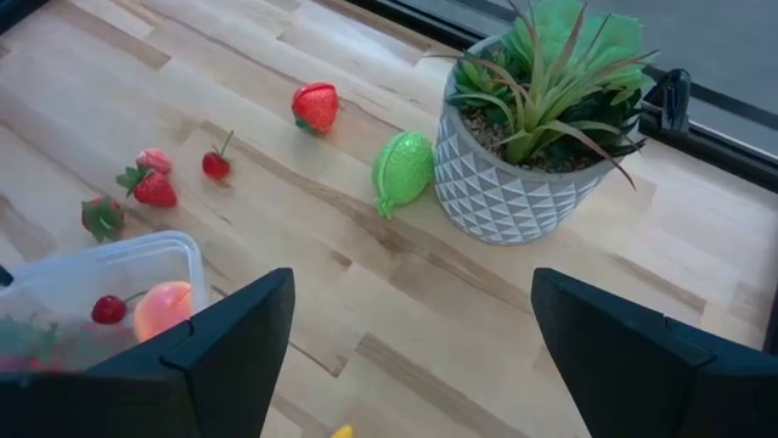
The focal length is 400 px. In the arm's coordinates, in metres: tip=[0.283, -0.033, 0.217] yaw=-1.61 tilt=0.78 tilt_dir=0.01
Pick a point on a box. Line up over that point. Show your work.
Box: at (73, 302)
Going straight down, the gripper lands at: (415, 356)
Error right in the image ≈ -0.283 m
Error up in the image ≈ 0.040 m
Image right, in the arm's axes = (cos(yaw), sin(yaw)) = (cos(-1.61), sin(-1.61)) = (-0.039, -0.999)
Image up, in the arm's axes = (-sin(yaw), cos(yaw)) = (0.999, -0.039)
Move = error right × image right + error up × image up = -0.283 × (-0.039, -0.999) + 0.040 × (0.999, -0.039) = (0.051, 0.281) m
New position = tip + move = (0.283, -0.033) + (0.051, 0.281) = (0.334, 0.248) m
Length of the move = √(0.051² + 0.281²) = 0.286 m
Lined up already (within 0.02 m)? 0.286 ≥ 0.02, so no
